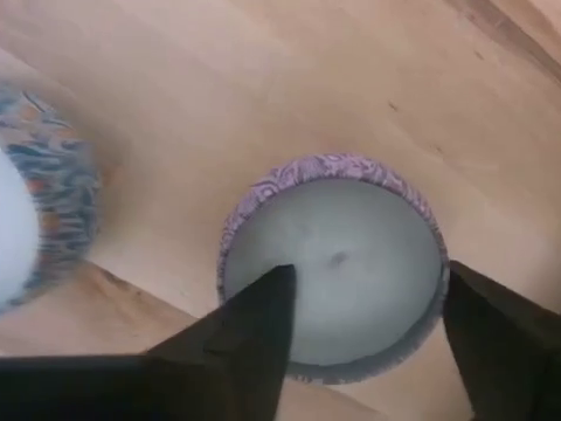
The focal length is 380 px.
To make the centring error on the patterned bowl located at (29, 173) worse, should the camera be rotated left or right?
right

Turning the photo upside down by spinning it 180 degrees, on which side would the round white candle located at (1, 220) appear, left or right?
right

Which side of centre, left or right, is the only one the round white candle is present in?
left

